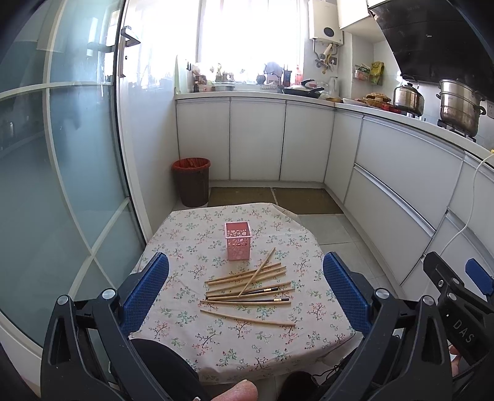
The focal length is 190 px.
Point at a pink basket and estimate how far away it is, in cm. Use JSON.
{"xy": [240, 238], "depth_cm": 53.6}
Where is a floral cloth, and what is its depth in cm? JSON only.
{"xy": [225, 350], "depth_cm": 32.9}
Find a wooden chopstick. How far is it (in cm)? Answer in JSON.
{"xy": [215, 313], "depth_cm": 41.2}
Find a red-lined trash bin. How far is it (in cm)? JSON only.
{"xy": [191, 171], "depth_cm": 116.7}
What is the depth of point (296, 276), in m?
0.525
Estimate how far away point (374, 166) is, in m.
0.877
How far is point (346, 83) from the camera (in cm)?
138.7
